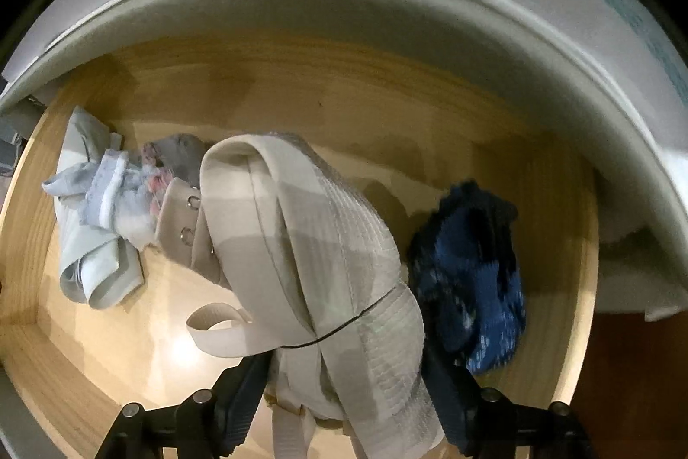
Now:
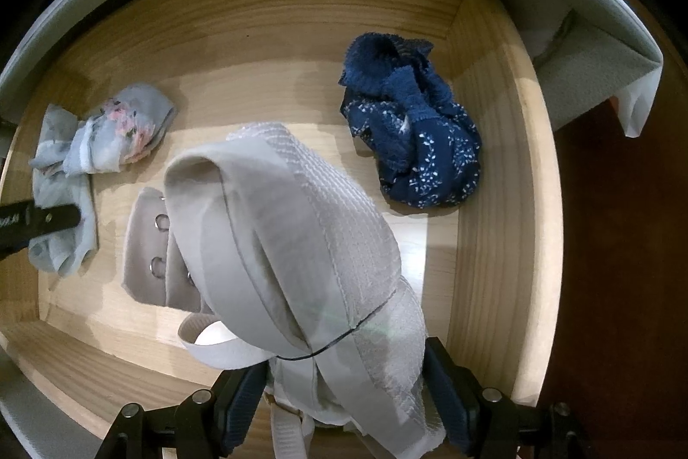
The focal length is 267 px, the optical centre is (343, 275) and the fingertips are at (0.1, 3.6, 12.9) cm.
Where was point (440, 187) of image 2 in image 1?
[483, 363]
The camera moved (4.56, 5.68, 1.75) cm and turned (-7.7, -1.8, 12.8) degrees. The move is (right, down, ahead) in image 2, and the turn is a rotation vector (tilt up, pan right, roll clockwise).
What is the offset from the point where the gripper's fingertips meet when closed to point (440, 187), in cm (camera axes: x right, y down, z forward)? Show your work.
In image 1: (483, 363)
Lens distortion: too large to triangulate
Depth by eye ≈ 11.9 cm
Right of the camera ≈ 4.7 cm
Down from the camera ≈ -4.3 cm
From the fingertips = (right, down, depth) - fingertips = (4.7, -4.3, 11.9) - (0.1, 3.6, 12.9) = (4.6, -7.9, -1.0) cm
If I closed now, would that point be between the fingertips? no
